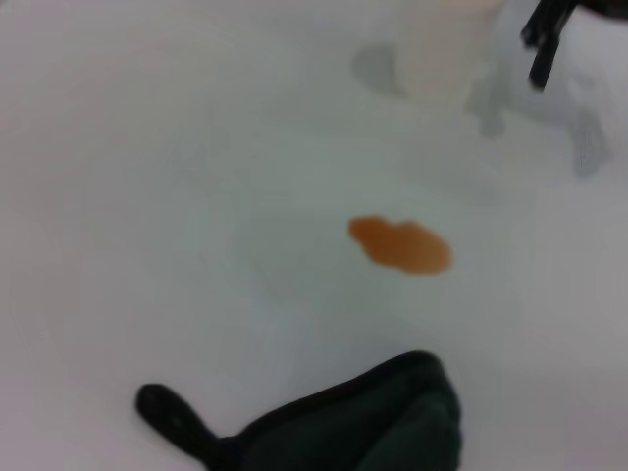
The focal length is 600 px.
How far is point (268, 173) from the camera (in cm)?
37.5
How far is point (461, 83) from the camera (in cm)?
41.3
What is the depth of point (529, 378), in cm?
29.8
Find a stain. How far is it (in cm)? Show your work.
Position in the image: (406, 245)
Endpoints: (348, 228), (451, 260)
Span in pixels = sqrt((451 - 348)^2 + (260 - 228)^2) = 108 px
Actual span ≈ 6.2 cm
Distance from the camera = focal length * actual span / span in pixels = 600 * 6.2 / 108 = 34.4 cm
